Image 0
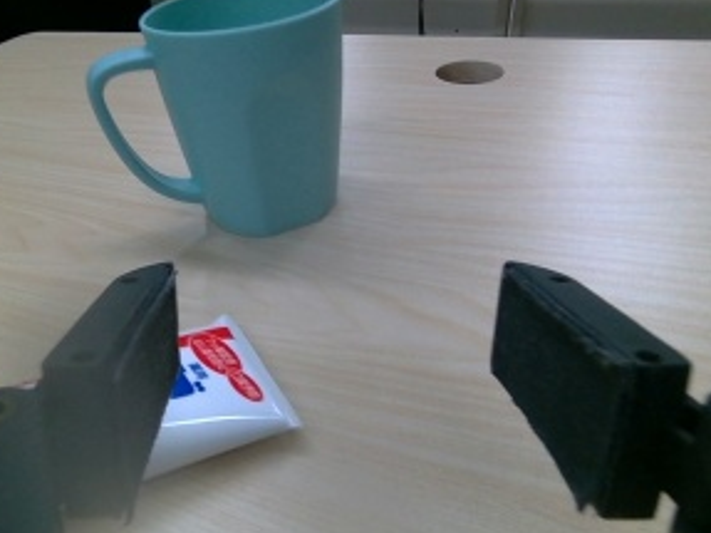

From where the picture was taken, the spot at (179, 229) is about 27.3 cm away.
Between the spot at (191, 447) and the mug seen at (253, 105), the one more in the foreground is the spot at (191, 447).
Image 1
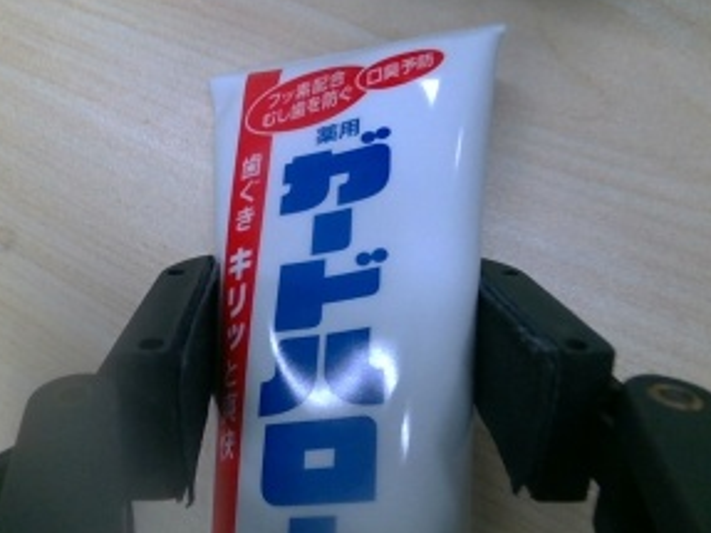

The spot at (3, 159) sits 12.2 cm from the camera.
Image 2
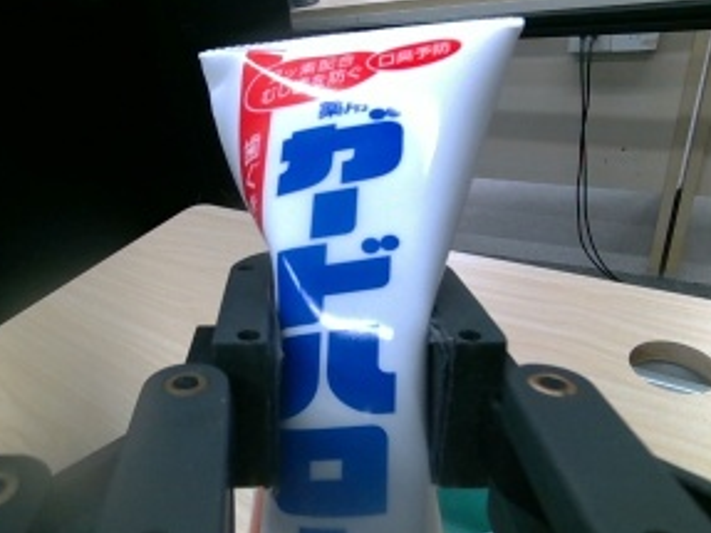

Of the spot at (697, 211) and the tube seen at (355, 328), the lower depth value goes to the tube seen at (355, 328).
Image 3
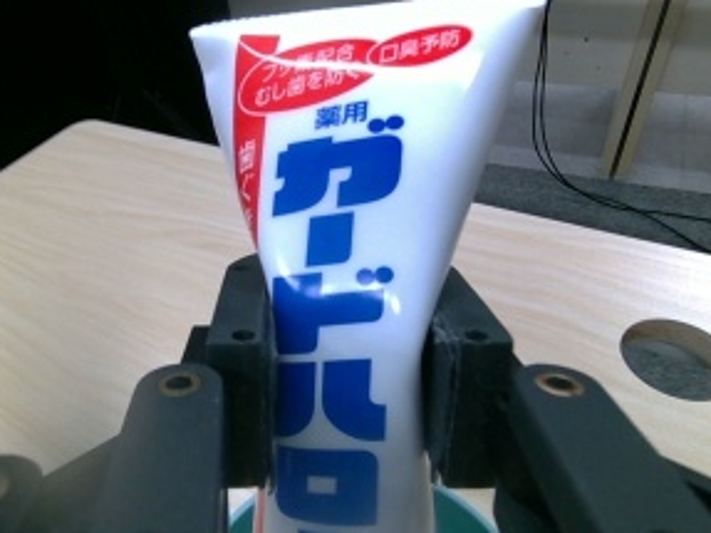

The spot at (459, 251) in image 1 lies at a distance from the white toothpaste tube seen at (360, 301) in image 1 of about 1.7 cm.
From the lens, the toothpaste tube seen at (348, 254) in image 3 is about 7.6 cm away.
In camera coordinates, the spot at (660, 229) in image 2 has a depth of 146.8 cm.
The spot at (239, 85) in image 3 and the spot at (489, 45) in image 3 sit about 3.5 cm from each other.
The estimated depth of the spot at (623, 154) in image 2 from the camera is 138.3 cm.
